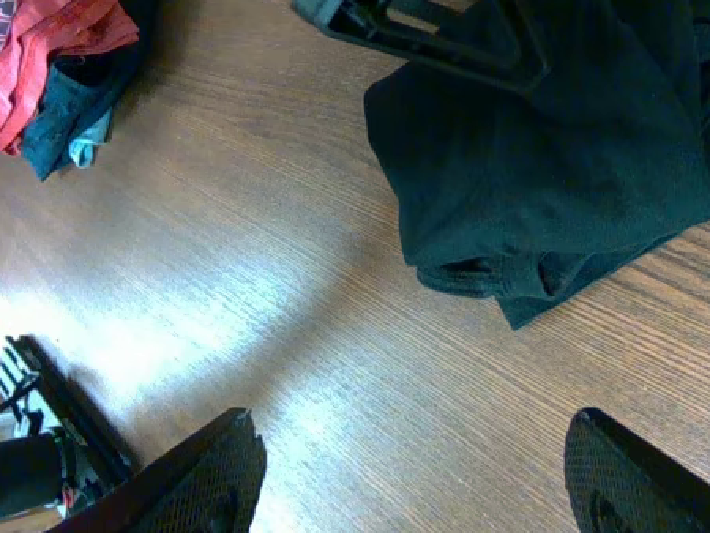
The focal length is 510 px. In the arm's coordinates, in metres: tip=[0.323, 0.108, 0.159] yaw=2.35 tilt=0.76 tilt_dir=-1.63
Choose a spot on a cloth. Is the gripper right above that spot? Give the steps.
Cloth: pixel (690, 112)
Where the gripper would land: (605, 357)
Offset right in the picture ≈ 0.042 m
Offset up in the picture ≈ 0.096 m
Picture right, in the arm's axes = (cos(yaw), sin(yaw)) = (cos(2.35), sin(2.35)) = (-0.703, 0.711)
Picture up, in the arm's axes = (-sin(yaw), cos(yaw)) = (-0.711, -0.703)
Move = offset right × picture right + offset up × picture up = 0.042 × (-0.703, 0.711) + 0.096 × (-0.711, -0.703) = (-0.098, -0.038) m
New position = tip + move = (0.323, 0.108) + (-0.098, -0.038) = (0.225, 0.070) m
Distance to move = √((-0.098)² + (-0.038)²) = 0.105 m
Lined up (within 0.02 m)? 0.105 ≥ 0.02, so no
